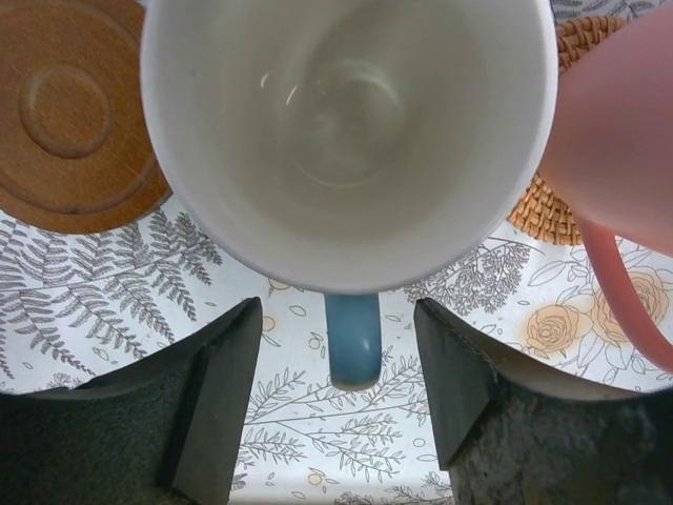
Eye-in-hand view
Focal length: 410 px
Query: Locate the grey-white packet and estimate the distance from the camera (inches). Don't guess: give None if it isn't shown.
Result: None
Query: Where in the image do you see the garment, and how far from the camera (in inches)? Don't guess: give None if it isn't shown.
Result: None
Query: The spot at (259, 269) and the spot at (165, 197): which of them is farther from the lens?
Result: It's the spot at (165, 197).
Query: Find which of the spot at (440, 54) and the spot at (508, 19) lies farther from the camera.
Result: The spot at (440, 54), by depth.
